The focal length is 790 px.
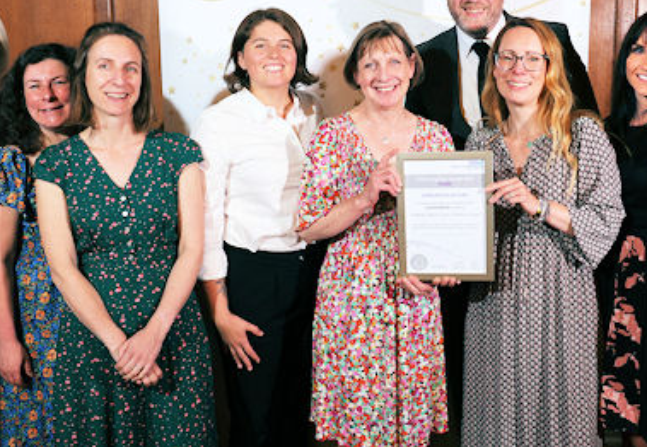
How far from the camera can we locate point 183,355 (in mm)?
2266

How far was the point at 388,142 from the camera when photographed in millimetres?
2394

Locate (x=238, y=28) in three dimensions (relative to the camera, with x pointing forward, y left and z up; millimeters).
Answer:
(2826, 292, 674)

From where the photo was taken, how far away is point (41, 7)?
3.64 meters

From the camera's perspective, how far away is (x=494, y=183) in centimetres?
214

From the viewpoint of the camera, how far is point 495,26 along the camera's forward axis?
2.93 m

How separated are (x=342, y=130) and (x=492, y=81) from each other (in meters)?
0.48

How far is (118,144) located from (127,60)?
227mm

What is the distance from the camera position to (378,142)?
2.39m

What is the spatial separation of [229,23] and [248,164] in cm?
77

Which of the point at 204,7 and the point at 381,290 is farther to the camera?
the point at 204,7

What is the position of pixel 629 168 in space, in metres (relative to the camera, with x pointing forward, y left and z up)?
(2.29, -0.90, 0.16)

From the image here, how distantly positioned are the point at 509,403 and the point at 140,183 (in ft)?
3.96

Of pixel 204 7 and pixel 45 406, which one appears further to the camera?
pixel 204 7

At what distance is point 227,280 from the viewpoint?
2.67 meters

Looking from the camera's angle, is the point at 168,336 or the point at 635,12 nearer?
the point at 168,336

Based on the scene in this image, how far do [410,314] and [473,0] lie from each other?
124cm

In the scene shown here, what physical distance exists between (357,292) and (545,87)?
2.62ft

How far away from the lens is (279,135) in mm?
2661

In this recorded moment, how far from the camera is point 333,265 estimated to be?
240 cm

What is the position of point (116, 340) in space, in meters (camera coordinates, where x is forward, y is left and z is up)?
(2.16, 0.55, -0.31)
